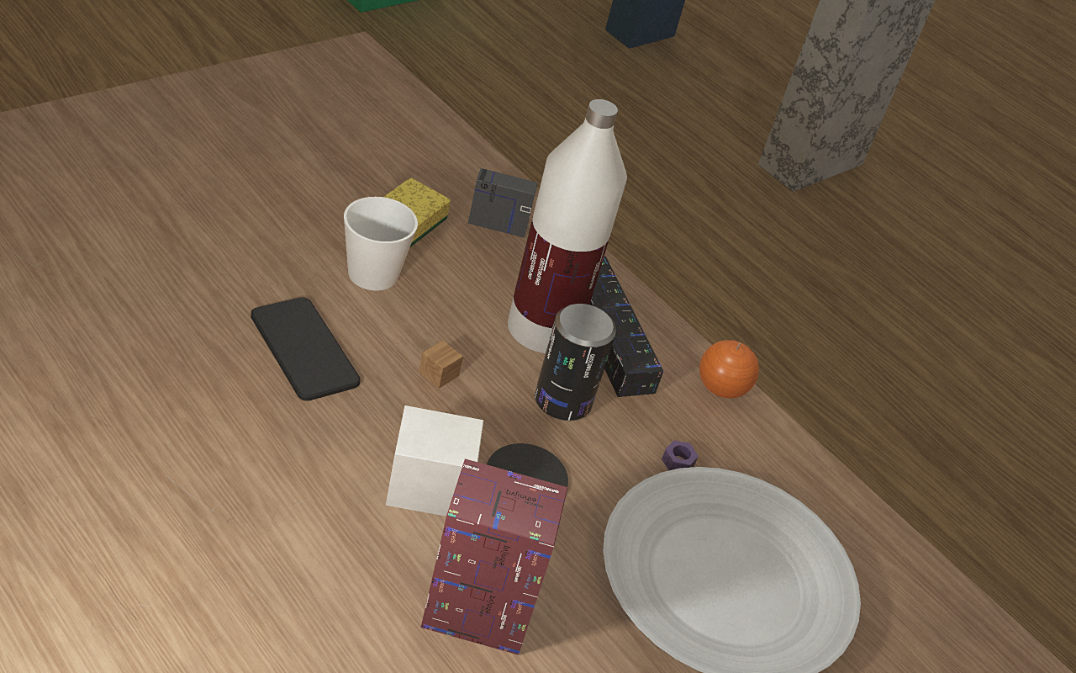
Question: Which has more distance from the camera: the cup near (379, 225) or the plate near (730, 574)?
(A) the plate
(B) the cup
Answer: B

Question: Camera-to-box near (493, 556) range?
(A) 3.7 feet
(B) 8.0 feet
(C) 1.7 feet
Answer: A

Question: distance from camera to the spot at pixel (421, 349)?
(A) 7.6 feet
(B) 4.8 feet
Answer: B

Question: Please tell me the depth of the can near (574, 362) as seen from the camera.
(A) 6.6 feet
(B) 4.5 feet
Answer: B

